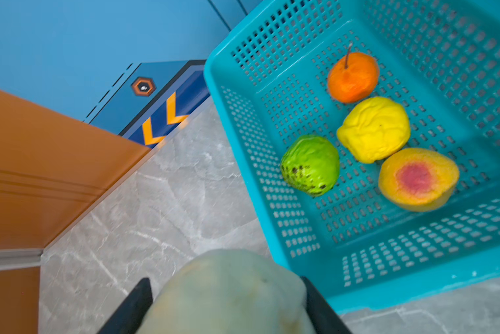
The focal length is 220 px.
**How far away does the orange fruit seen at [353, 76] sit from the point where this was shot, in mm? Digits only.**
286

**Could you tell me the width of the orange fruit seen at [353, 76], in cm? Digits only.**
5.8

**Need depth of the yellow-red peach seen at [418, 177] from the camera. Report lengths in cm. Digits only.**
21.7

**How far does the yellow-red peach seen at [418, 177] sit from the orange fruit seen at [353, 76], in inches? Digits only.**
5.5

